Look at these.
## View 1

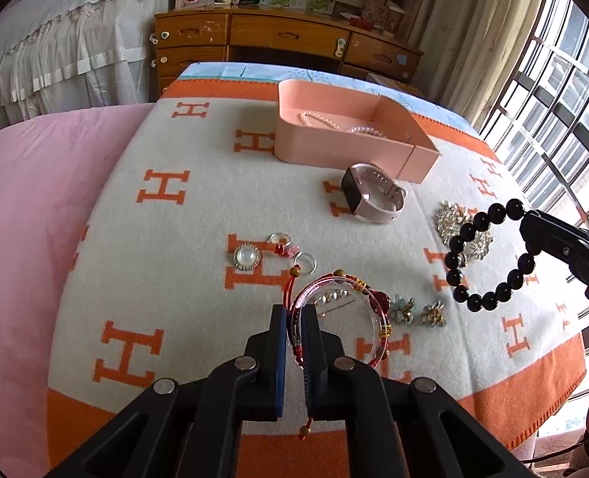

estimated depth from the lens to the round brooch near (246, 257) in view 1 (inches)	7.2
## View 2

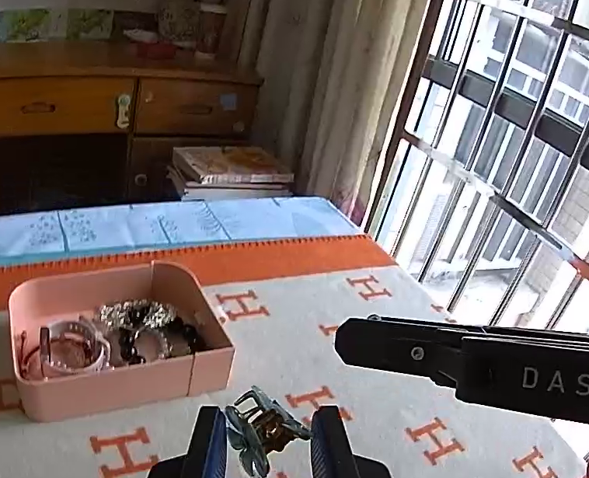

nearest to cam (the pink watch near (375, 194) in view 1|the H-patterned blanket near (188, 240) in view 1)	H-patterned blanket
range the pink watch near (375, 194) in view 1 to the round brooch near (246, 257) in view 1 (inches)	5.8
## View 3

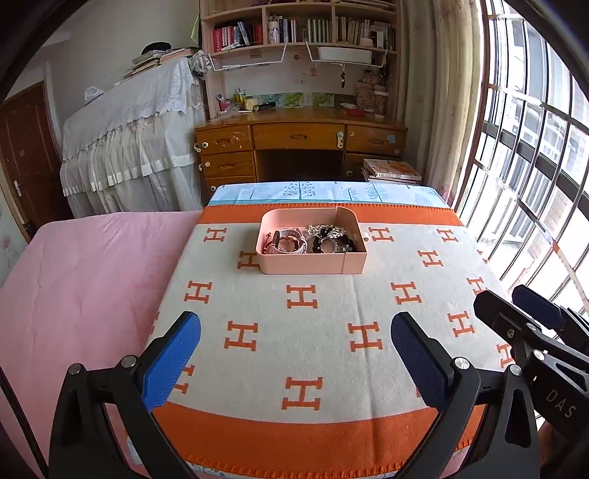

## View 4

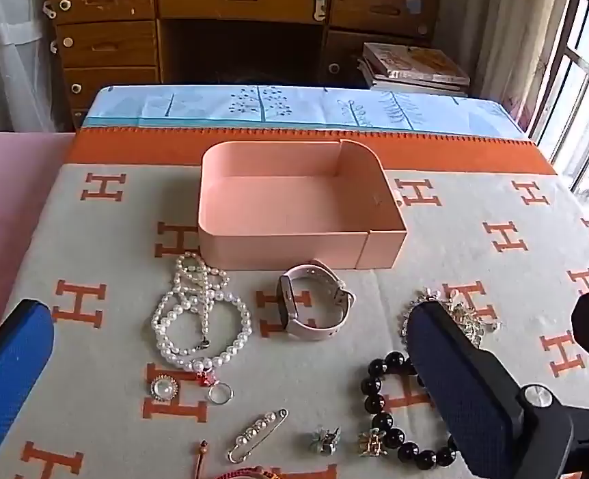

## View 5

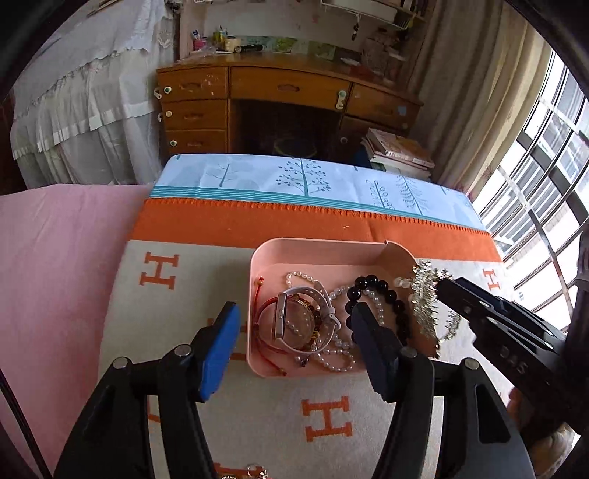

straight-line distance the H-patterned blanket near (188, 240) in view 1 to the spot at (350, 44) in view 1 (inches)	43.6
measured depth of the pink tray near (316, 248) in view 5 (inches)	9.1
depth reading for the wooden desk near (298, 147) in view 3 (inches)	44.7
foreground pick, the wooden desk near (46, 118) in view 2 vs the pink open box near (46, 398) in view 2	pink open box
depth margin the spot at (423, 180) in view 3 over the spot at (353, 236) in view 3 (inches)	20.9
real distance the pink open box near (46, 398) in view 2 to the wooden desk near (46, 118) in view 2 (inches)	37.8
